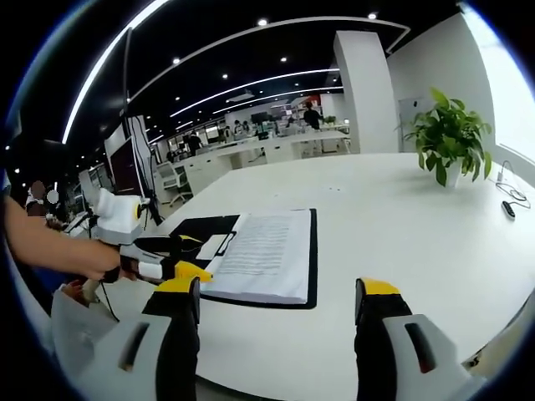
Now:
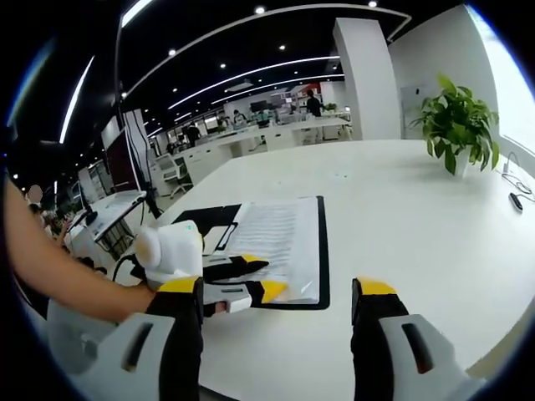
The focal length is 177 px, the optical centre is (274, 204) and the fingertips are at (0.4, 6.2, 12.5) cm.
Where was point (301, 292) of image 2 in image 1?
[292, 293]
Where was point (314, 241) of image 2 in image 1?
[305, 247]
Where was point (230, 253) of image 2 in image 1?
[228, 258]
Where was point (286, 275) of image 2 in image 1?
[278, 276]
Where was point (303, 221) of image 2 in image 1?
[296, 231]
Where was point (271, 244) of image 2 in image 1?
[266, 249]
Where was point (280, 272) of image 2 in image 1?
[273, 275]
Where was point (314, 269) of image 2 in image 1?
[304, 272]
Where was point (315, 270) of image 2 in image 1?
[305, 273]
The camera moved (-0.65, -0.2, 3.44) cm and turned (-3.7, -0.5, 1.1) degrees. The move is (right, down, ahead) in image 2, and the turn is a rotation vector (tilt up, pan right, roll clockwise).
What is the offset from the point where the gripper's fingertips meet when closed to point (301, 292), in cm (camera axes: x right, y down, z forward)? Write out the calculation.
Same point in image 1: (292, 293)
Lens distortion: small
With the camera's turn undone = (292, 293) rotated by (3.7, 0.5, -1.1) degrees = (295, 279)
Shift in y = 279 - 292 = -13 px
Pixels from centre = 279 - 204 = 75 px
Depth = (focal length × move down - pixels from centre × move ahead) / shift = (177 × (-0.2) - 75 × 3.44) / (-13) = (-35.4 - 258) / (-13) = -293.4 / (-13) = 22.6 cm
Right of the camera ≈ 3.8 cm
Down from the camera ≈ 12.5 cm
From the fingertips = (right, down, depth) - fingertips = (3.8, 12.5, 22.6) - (0.4, 6.2, 12.5) = (3.4, 6.3, 10.1) cm
Would the fingertips close on that exact spot? no
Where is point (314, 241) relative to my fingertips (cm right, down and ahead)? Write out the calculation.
Same point in image 1: (305, 247)
Lens distortion: small
With the camera's turn undone = (305, 247) rotated by (3.7, 0.5, -1.1) degrees = (307, 235)
Shift in x = 307 - 314 = -7 px, too small to triangulate
Estimated depth ≈ 31.5 cm
Right of the camera ≈ 7.4 cm
Down from the camera ≈ 6.7 cm
From the fingertips = (right, down, depth) - fingertips = (7.4, 6.7, 31.5) - (0.4, 6.2, 12.5) = (7.0, 0.5, 19.0) cm
Would the fingertips close on that exact spot? no
